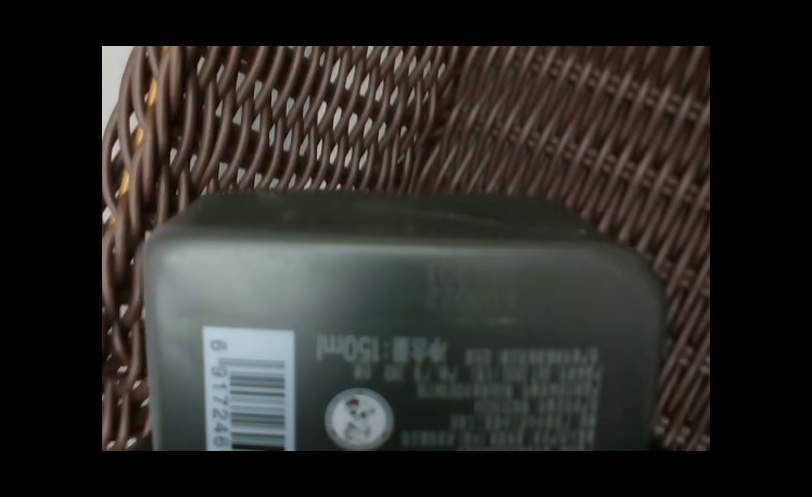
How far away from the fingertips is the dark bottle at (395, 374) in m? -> 0.049
